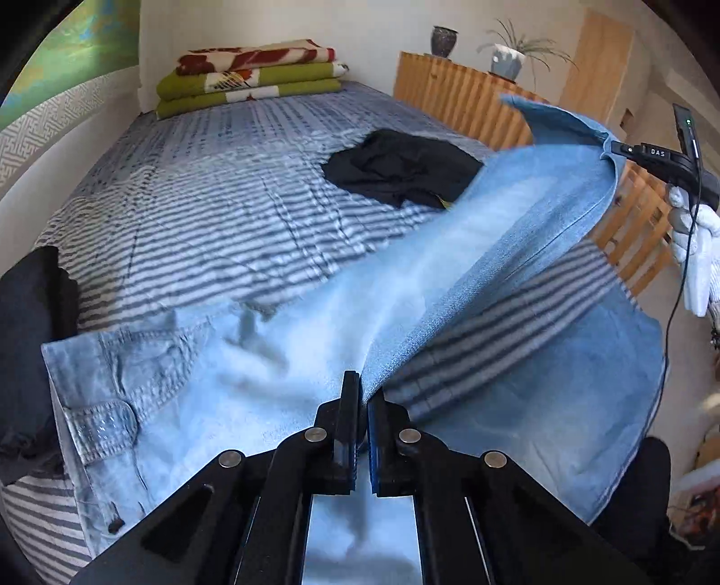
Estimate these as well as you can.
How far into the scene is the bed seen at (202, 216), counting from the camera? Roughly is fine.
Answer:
393 millimetres
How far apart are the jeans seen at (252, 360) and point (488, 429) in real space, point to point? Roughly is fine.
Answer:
250 millimetres
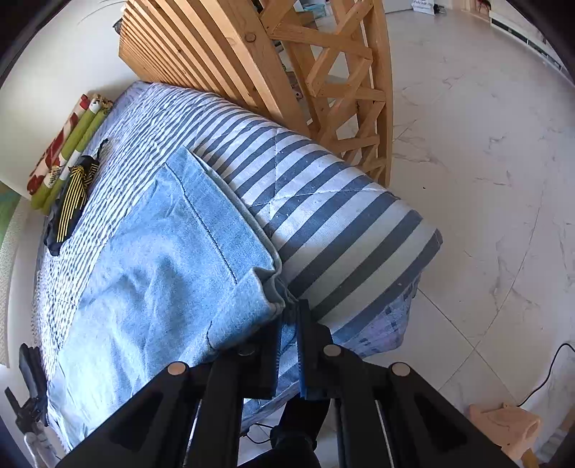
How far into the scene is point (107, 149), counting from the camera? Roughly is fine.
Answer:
389 millimetres
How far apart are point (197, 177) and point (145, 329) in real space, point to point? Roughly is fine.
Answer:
134 millimetres
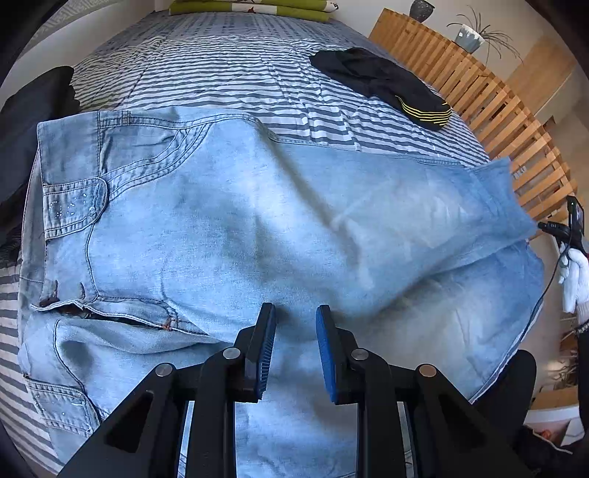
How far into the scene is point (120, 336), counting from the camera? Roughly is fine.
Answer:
117 millimetres
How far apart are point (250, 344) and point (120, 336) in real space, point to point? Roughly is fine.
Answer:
116 millimetres
